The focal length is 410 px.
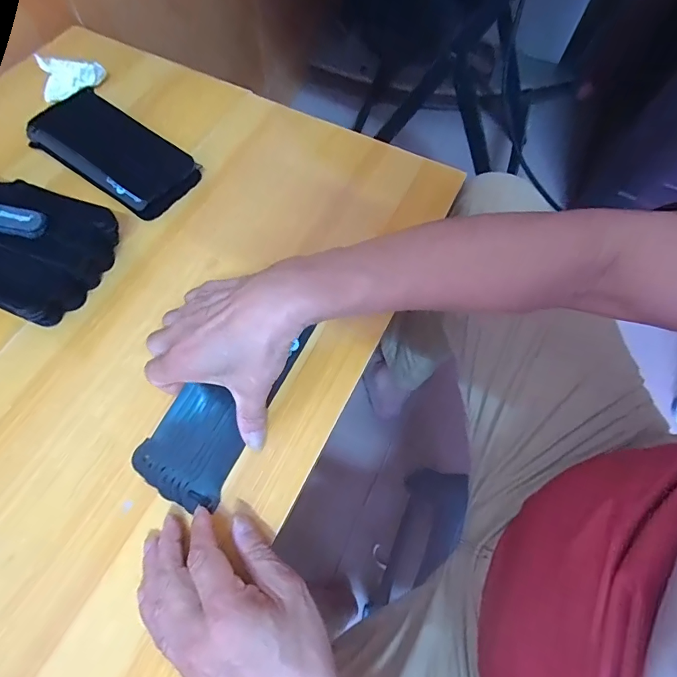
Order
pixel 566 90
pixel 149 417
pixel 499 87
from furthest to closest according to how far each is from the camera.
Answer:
pixel 566 90, pixel 499 87, pixel 149 417

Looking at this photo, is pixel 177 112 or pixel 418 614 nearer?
pixel 418 614

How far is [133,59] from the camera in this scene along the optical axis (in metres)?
0.549

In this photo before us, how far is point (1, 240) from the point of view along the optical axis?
13.73 inches

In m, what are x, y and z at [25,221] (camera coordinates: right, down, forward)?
(-0.266, -0.100, 0.353)

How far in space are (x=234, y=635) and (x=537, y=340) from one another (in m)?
0.389

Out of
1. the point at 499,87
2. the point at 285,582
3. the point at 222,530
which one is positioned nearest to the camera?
the point at 285,582

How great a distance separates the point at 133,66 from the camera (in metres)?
0.542

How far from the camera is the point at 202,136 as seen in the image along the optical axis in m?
0.485

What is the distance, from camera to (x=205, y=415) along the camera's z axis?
0.349 metres

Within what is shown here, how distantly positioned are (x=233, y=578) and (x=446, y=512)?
0.538 metres

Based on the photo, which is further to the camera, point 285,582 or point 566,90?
point 566,90

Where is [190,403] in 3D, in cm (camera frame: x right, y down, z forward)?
(-12.6, 5.5, 35.3)

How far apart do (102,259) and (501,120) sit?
1289mm

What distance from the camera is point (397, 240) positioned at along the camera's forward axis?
0.299m

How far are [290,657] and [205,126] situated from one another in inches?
20.44

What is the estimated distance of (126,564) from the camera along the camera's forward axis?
1.018 feet

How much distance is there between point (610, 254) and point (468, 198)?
0.235 m

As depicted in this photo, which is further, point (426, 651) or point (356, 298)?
point (426, 651)

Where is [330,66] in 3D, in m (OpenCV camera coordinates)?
(-0.024, -0.849, 1.296)

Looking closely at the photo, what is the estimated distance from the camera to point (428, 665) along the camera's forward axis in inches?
14.07

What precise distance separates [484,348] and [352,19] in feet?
3.812

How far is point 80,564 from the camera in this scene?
1.003 feet
